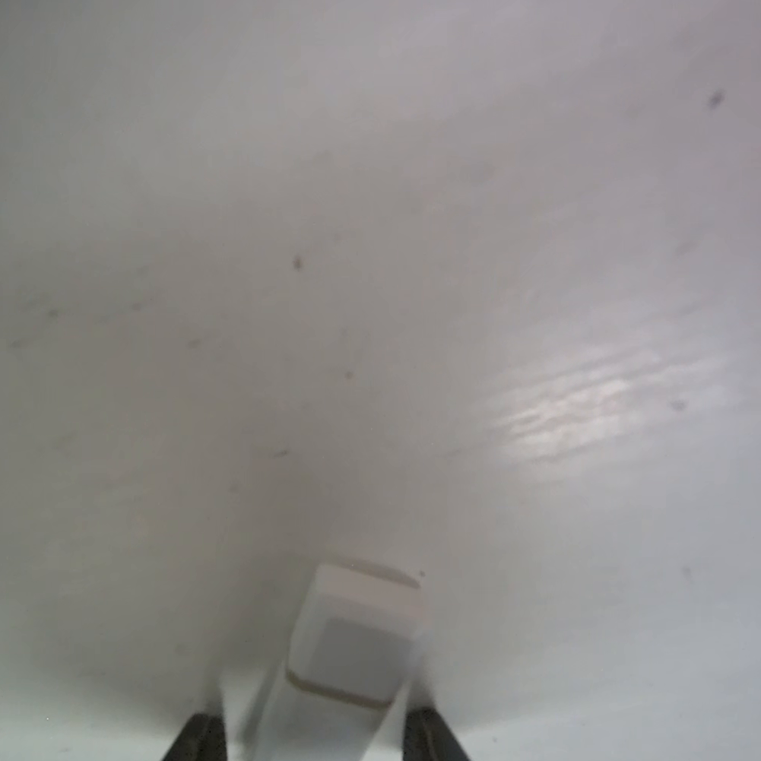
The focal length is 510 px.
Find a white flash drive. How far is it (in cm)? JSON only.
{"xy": [358, 635], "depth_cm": 8.0}
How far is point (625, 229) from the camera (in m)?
0.05
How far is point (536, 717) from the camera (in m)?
0.09
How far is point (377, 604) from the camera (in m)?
0.08
